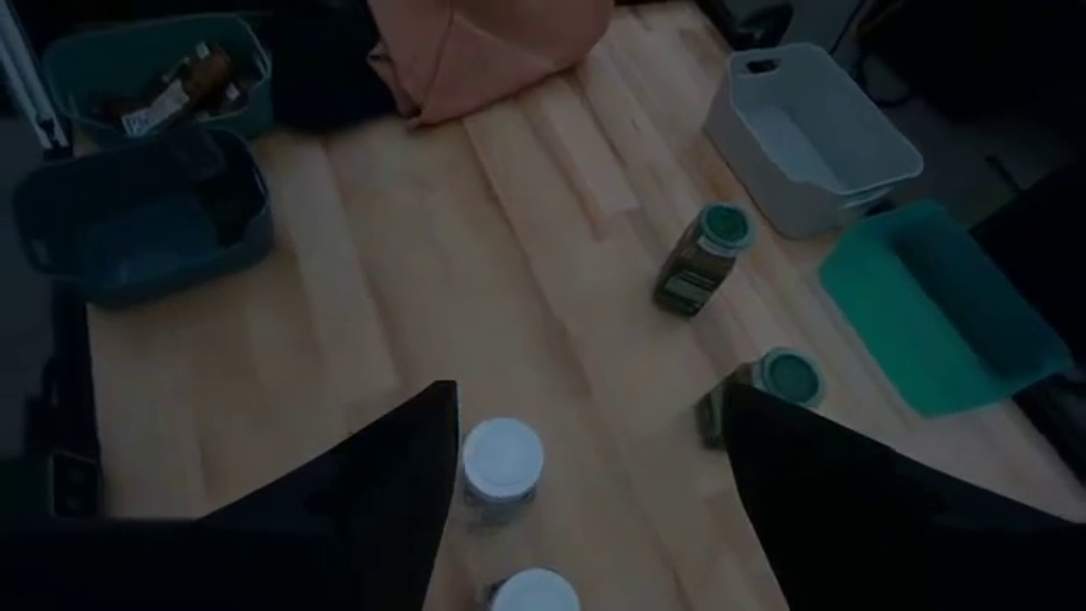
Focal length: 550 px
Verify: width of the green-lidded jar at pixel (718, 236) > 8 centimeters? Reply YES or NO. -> NO
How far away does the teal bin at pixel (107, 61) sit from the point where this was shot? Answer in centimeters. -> roughly 47.9 centimeters
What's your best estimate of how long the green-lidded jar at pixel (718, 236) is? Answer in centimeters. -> roughly 10.7 centimeters
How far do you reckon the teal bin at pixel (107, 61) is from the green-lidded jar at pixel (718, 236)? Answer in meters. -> roughly 0.542 meters
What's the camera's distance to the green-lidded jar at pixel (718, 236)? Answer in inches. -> roughly 16.1 inches
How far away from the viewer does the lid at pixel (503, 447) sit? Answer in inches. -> roughly 12.0 inches
